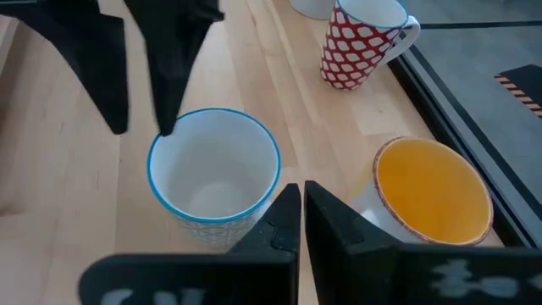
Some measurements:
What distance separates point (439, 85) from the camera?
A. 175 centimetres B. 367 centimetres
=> A.
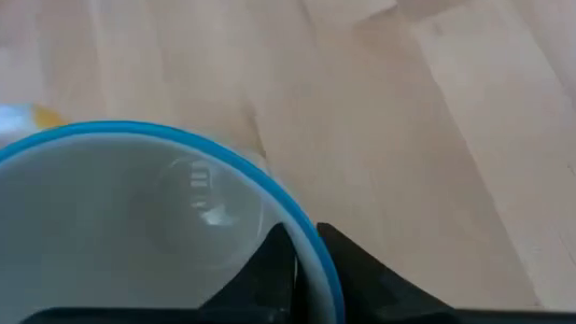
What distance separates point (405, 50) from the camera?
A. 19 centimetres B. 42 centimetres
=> A.
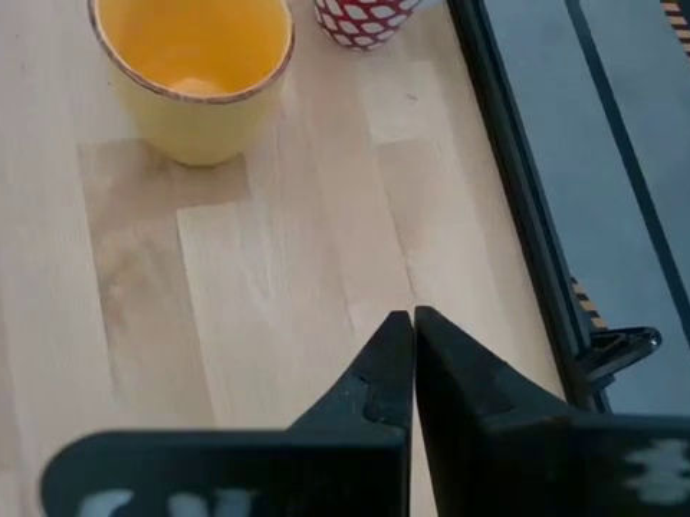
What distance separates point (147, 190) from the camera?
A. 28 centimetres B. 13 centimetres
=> A.
